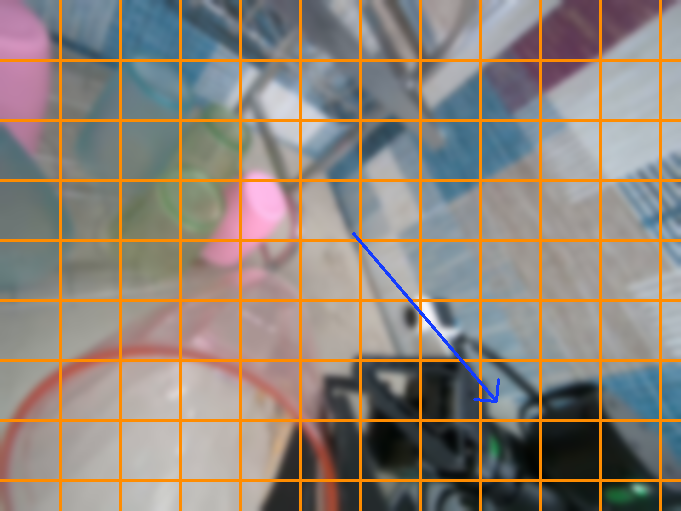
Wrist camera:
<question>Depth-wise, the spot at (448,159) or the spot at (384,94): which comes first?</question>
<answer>The spot at (384,94).</answer>
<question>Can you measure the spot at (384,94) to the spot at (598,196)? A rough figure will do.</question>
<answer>582 millimetres.</answer>
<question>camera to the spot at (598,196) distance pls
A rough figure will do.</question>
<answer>538 millimetres.</answer>
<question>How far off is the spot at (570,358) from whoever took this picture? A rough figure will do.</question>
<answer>563 millimetres.</answer>
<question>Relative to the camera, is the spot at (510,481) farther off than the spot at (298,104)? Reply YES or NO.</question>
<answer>NO.</answer>
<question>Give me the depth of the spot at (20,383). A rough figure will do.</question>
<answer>219 millimetres.</answer>
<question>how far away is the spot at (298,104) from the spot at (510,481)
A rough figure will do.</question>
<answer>696 millimetres.</answer>
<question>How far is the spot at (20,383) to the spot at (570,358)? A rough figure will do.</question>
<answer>773 millimetres.</answer>
